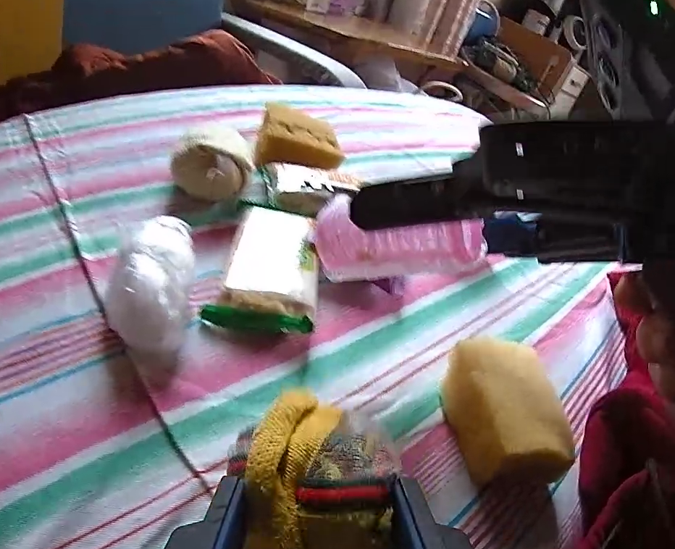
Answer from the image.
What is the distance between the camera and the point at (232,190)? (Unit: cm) Maybe 29.1 centimeters.
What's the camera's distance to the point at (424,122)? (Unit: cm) Approximately 61.8 centimeters.
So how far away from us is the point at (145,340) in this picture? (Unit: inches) 7.1 inches.
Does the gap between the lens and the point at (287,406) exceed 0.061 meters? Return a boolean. true
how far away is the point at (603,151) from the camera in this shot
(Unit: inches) 3.9 inches.
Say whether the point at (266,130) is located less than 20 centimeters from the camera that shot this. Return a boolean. false
